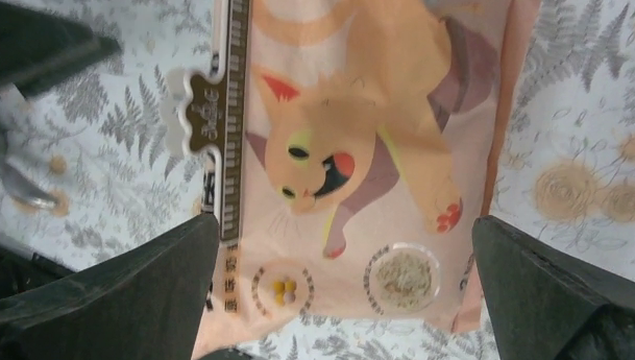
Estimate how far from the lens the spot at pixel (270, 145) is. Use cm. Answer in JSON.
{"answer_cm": 27.6}
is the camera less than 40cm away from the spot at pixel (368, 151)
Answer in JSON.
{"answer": true}
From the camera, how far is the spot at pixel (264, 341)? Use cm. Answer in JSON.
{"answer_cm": 41.5}
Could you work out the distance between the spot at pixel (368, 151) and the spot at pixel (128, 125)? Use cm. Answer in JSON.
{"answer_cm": 25.5}
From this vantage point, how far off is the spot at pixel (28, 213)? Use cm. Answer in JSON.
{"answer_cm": 48.2}
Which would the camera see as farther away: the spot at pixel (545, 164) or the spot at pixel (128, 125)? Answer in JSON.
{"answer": "spot at pixel (128, 125)"}
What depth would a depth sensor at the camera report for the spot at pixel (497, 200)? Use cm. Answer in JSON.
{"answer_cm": 33.0}
